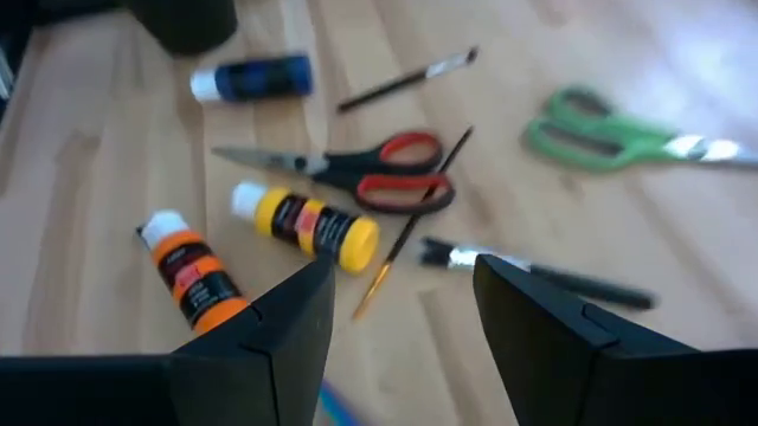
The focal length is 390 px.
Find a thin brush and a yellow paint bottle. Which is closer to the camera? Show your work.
Thin brush: pixel (462, 59), depth ~ 34.6 cm
Yellow paint bottle: pixel (290, 217), depth ~ 24.3 cm
Comparison: 24.3 < 34.6
Closer to the camera: yellow paint bottle
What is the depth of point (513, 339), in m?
0.09
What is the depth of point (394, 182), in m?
0.28
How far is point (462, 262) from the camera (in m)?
0.24
